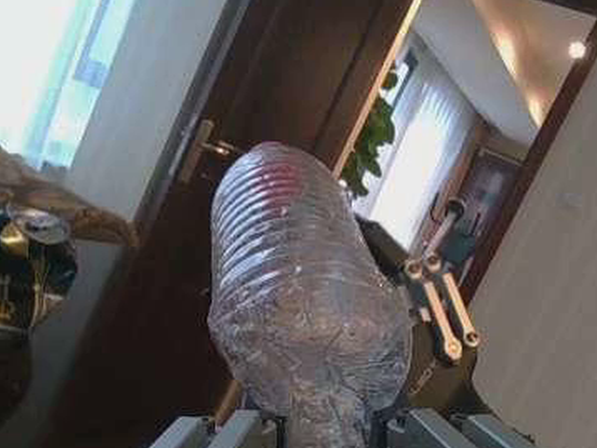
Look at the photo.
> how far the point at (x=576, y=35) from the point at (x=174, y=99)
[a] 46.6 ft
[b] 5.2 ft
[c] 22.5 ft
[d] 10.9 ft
[b]
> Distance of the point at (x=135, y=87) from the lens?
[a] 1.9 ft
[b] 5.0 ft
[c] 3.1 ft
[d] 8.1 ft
[d]
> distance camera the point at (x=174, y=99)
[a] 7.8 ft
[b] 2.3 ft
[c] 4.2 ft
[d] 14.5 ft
[a]
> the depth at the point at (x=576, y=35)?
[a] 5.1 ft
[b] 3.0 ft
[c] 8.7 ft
[c]
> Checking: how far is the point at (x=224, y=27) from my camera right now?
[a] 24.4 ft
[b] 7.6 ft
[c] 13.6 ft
[b]
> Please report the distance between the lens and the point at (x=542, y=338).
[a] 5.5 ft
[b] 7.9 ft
[b]
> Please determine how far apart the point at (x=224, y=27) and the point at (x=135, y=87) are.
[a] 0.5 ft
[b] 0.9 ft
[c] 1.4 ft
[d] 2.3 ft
[c]
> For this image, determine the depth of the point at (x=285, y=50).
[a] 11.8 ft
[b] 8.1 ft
[b]
